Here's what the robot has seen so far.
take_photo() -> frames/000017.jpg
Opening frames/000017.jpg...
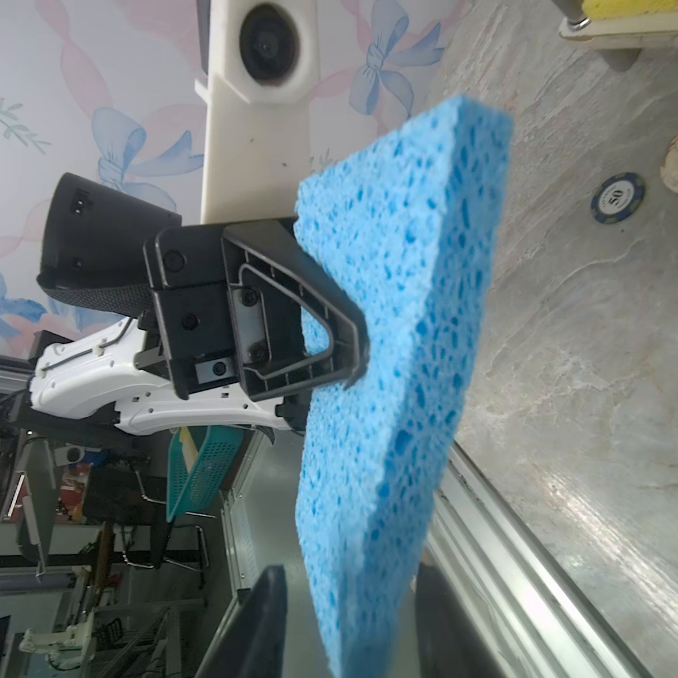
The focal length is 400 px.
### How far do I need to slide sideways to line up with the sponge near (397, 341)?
0.011 m right

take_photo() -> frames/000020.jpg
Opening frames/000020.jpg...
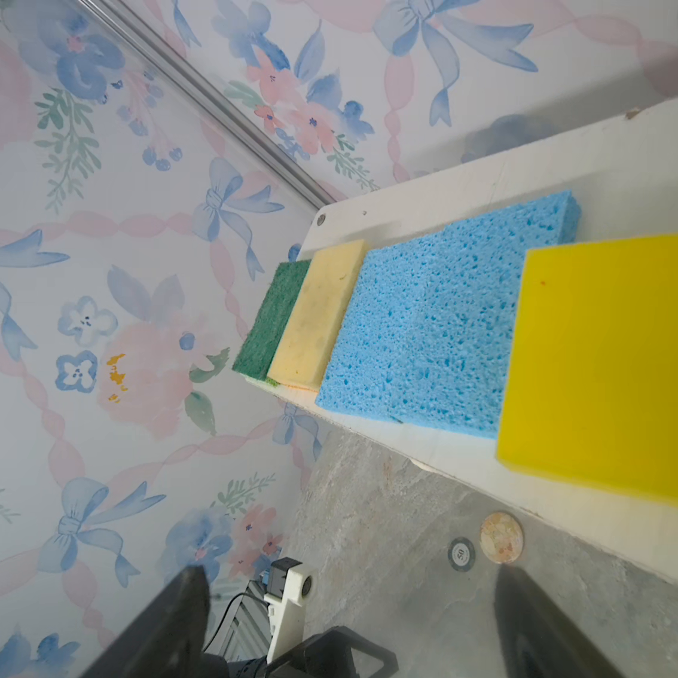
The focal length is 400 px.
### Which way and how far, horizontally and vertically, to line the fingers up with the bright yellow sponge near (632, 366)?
0.096 m right; 0.025 m up

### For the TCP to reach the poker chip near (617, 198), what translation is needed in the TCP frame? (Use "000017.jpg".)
0.227 m right; 0.050 m up; 0.290 m forward

